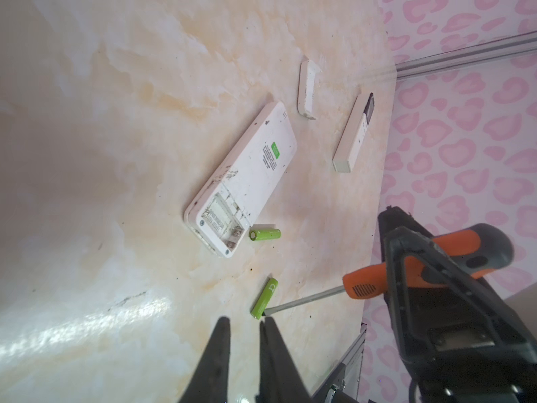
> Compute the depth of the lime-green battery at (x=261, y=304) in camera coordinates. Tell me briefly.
It's roughly 0.240m from the lens.
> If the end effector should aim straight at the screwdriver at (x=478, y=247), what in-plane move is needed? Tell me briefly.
Just 0.147m right and 0.001m up.
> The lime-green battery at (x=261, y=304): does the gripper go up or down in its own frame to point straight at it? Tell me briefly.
Go down.
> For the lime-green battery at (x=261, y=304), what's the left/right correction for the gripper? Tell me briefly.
Just about 0.019m right.
